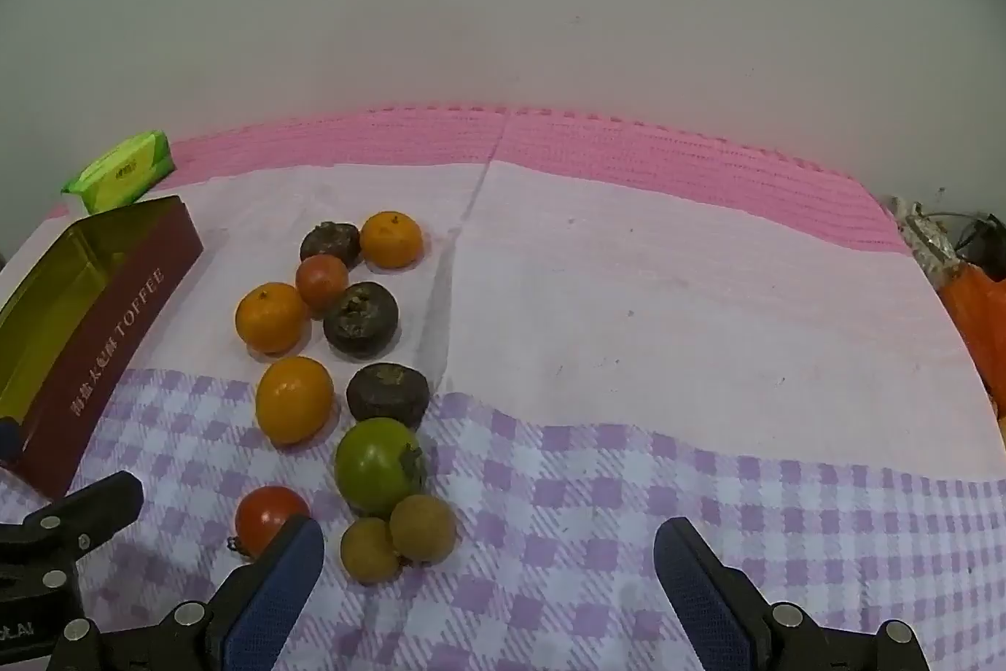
Q: Hey, how wide's the green fruit at (377, 456)?
A) 1.0 in
B) 1.5 in
A: B
